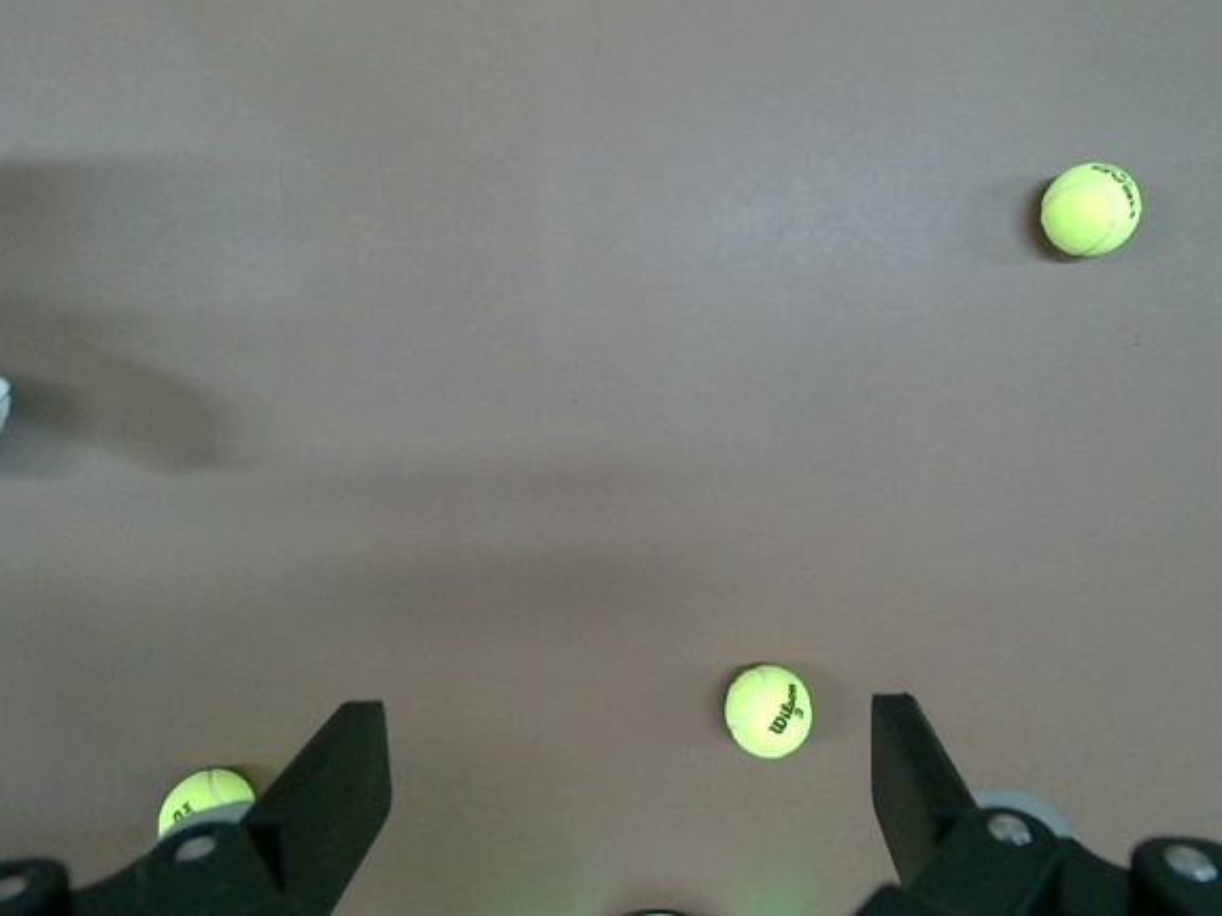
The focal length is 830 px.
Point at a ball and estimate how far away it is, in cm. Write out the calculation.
Position in the image: (768, 713)
Edges: (768, 666), (768, 757)
Apparent span = 757 − 666 = 91 px
Physical span ≈ 6.8 cm
Depth = focal length × physical span ÷ apparent span = 830 × 6.8 ÷ 91 = 62.0 cm
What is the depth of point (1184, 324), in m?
0.647
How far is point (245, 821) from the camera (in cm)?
11.4
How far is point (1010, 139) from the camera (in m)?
0.631
